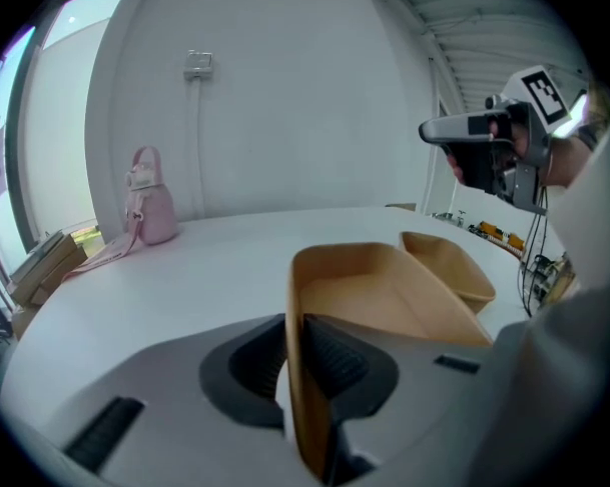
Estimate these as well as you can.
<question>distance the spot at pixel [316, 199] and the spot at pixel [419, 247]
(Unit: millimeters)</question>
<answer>Looks like 482 millimeters.</answer>
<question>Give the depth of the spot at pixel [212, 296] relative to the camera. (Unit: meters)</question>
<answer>About 0.160 meters.</answer>
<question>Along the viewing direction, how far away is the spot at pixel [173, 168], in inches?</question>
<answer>Around 13.3 inches.</answer>
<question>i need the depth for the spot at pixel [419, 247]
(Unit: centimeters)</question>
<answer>Close to 25.4 centimeters.</answer>
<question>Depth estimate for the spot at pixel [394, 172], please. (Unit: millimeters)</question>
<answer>It's about 893 millimeters away.</answer>
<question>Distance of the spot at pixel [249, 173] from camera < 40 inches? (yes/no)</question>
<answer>yes</answer>
